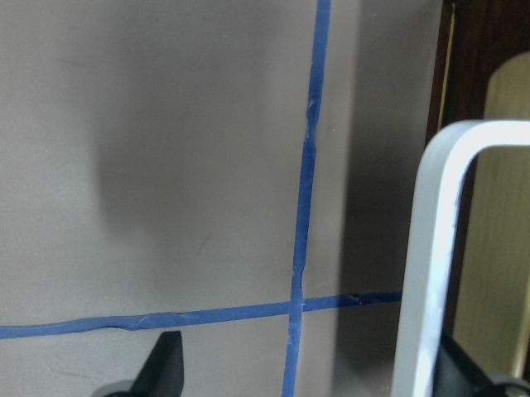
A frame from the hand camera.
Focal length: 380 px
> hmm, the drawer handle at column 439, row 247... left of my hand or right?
right
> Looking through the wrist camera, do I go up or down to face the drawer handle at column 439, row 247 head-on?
up
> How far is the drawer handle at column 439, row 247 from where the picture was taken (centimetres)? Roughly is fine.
15 centimetres
